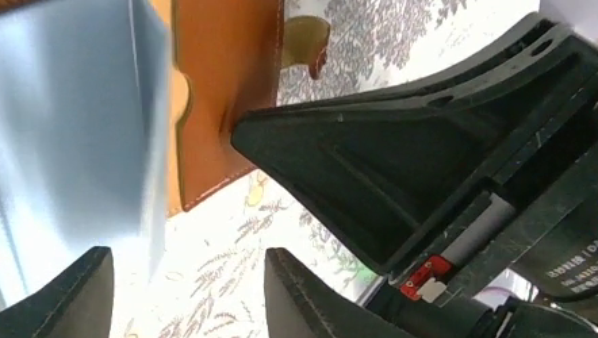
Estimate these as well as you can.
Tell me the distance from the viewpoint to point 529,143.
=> roughly 19.5 centimeters
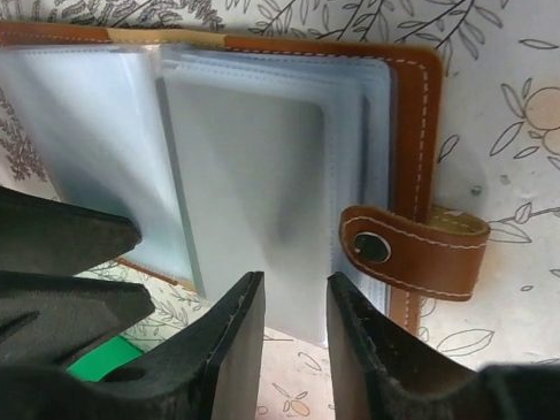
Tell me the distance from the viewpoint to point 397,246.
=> roughly 11.9 centimeters
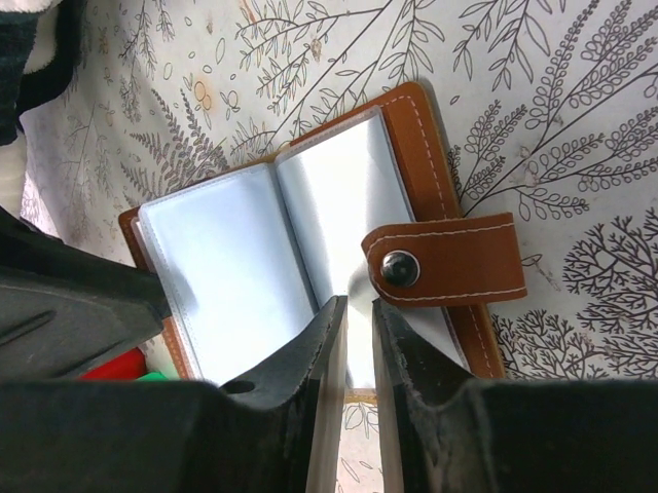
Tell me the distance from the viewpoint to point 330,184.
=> roughly 14.1 centimeters
